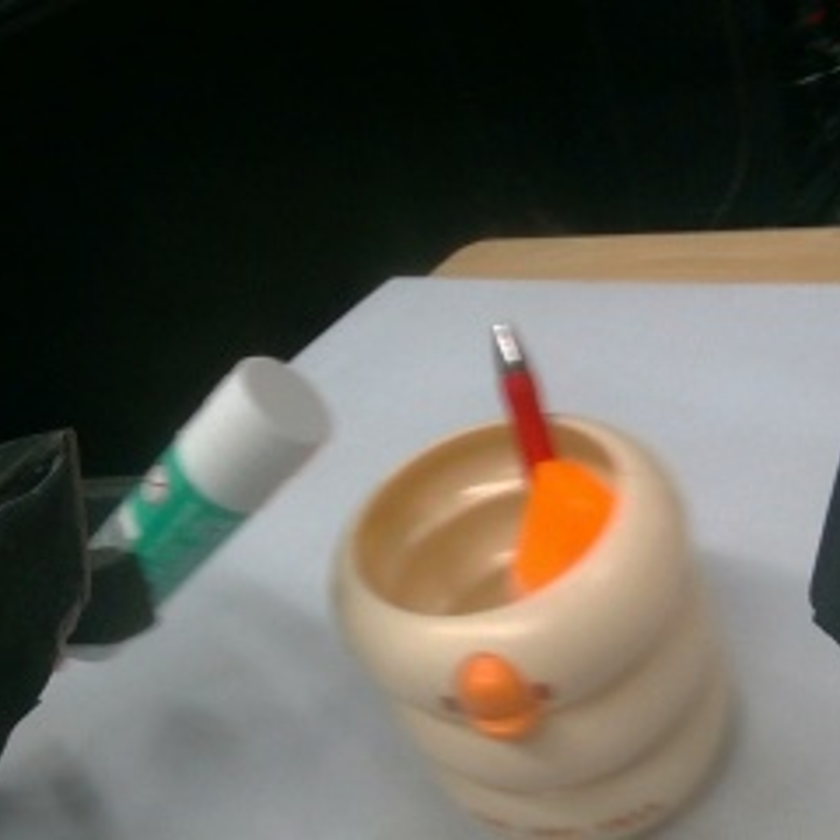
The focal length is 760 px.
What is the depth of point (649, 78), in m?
1.360
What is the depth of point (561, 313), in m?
0.488
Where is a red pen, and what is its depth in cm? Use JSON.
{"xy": [516, 383], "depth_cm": 22.7}
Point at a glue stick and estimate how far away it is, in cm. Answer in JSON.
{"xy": [253, 428], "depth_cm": 16.0}
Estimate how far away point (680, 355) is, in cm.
40.1
